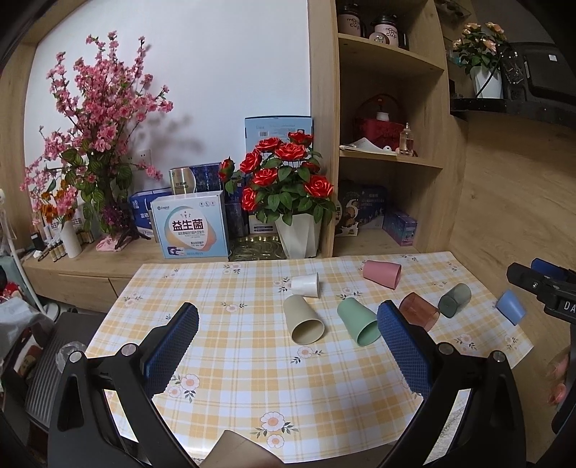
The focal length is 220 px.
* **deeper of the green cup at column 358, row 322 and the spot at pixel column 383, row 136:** The spot at pixel column 383, row 136
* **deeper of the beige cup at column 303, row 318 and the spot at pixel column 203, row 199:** The spot at pixel column 203, row 199
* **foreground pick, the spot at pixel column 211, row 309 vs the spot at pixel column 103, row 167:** The spot at pixel column 211, row 309
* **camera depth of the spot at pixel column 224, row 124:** 853 millimeters
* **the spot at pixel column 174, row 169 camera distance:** 762 millimeters
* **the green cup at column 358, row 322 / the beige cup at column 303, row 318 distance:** 112 millimeters
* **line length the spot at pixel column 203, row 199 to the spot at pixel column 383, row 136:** 713 millimeters
